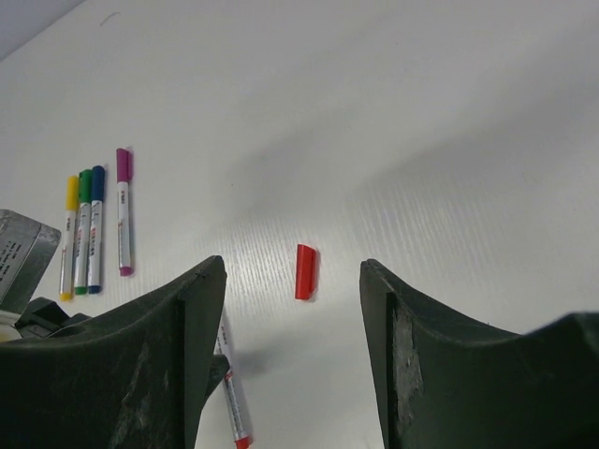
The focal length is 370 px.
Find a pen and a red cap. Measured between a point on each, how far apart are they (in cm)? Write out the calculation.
Pen: at (65, 290), depth ≈ 38.1 cm
Red cap: at (306, 254), depth ≈ 28.1 cm
Offset in the image plane ≈ 25.6 cm
Depth offset = 38.1 - 28.1 = 10.0 cm
Total distance = sqrt(offset in the image plane^2 + depth offset^2) = sqrt(25.6^2 + 10.0^2) = 27.5 cm
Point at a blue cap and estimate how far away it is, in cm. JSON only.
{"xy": [98, 172], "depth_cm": 40.4}
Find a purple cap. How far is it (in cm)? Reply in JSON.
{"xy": [124, 156], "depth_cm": 39.4}
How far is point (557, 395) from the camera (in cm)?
3.7
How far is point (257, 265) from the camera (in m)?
0.304
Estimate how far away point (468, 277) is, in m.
0.241
